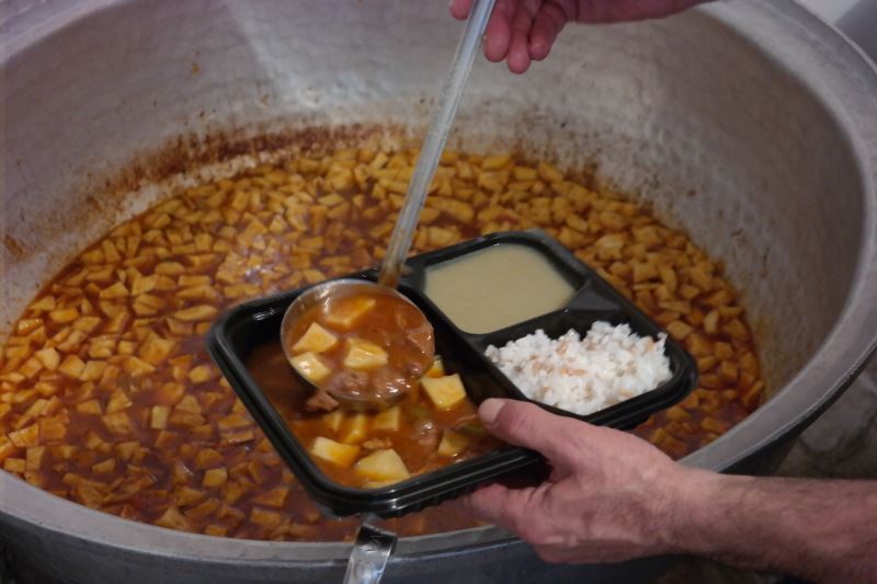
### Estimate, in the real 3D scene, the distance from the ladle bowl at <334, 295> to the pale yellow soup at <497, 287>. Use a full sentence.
The real-world distance between the ladle bowl at <334, 295> and the pale yellow soup at <497, 287> is approximately 106 millimeters.

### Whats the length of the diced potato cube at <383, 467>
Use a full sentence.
End to end, the diced potato cube at <383, 467> spans about 26 millimeters.

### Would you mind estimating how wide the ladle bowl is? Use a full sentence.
Edge to edge, the ladle bowl spans 77 millimeters.

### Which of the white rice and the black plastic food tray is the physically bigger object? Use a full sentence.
By real-world size, the winner out of the white rice and the black plastic food tray is the black plastic food tray.

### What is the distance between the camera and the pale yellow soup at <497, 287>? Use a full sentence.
The depth of the pale yellow soup at <497, 287> is 797 millimeters.

